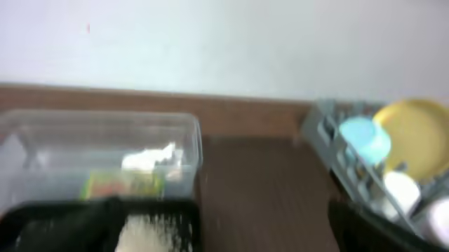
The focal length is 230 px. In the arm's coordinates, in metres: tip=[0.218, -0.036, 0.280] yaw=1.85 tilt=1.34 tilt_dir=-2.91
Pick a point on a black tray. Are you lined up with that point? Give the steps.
Black tray: at (177, 209)
Where the gripper would land if lowered vertically: below the picture
Gap right in the picture ≈ -0.032 m
Gap up in the picture ≈ 0.153 m
Picture right, in the arm's axes = (cos(yaw), sin(yaw)) = (cos(1.85), sin(1.85)) = (-0.276, 0.961)
Picture up, in the arm's axes = (-sin(yaw), cos(yaw)) = (-0.961, -0.276)
Move = gap right × picture right + gap up × picture up = -0.032 × (-0.276, 0.961) + 0.153 × (-0.961, -0.276) = (-0.138, -0.073) m
New position = tip + move = (0.218, -0.036) + (-0.138, -0.073) = (0.080, -0.109) m
Length of the move = √((-0.138)² + (-0.073)²) = 0.156 m
Lined up (within 0.02 m)? 0.156 ≥ 0.02, so no
